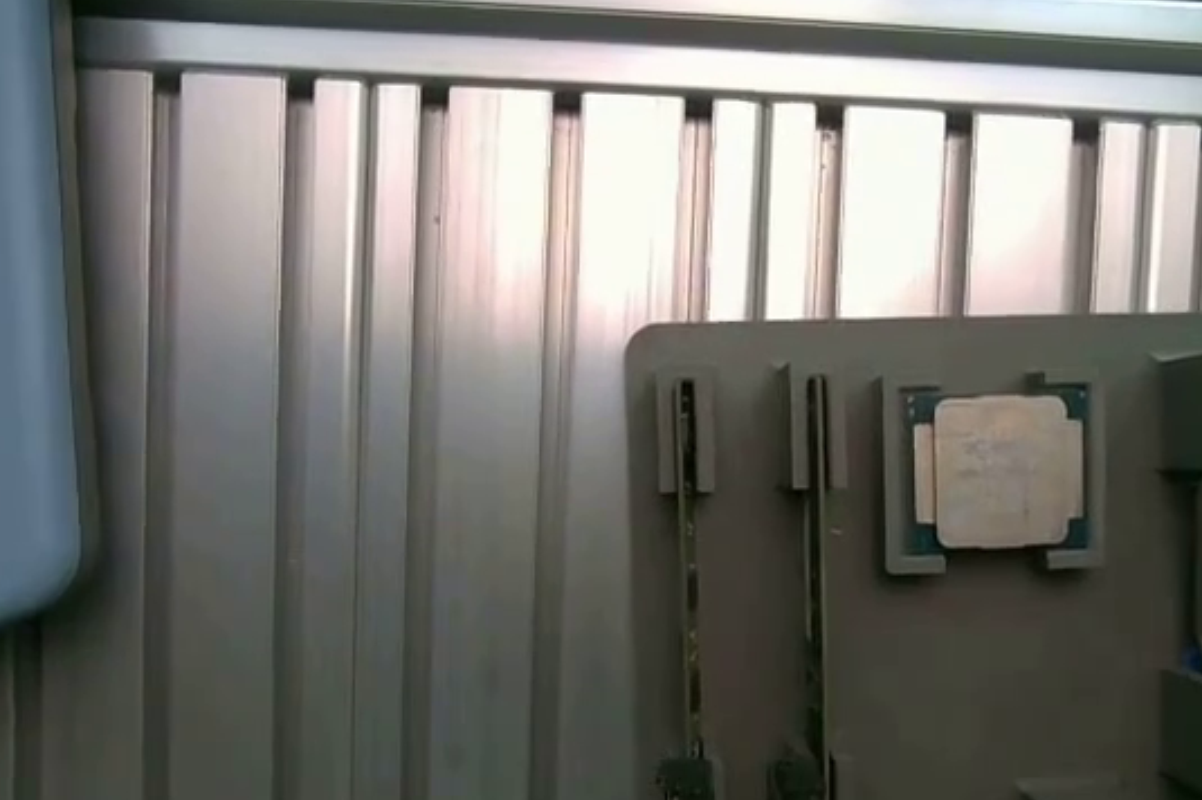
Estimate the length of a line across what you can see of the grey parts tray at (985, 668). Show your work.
Physical size ~ 16.7 cm
Edge pixels: (637, 658), (1185, 647)
Size in pixels = sqrt((1185 - 637)**2 + (658 - 647)**2) = 548 px
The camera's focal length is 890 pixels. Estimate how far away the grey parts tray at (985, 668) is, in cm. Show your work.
Distance = focal length * physical size / size in pixels = 890 * 16.7 / 548 = 27.1 cm
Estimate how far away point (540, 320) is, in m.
0.27
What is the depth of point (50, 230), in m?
0.24
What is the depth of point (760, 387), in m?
0.26
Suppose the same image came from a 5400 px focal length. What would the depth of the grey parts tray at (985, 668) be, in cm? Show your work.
Distance = focal length * physical size / size in pixels = 5400 * 16.7 / 548 = 164.6 cm
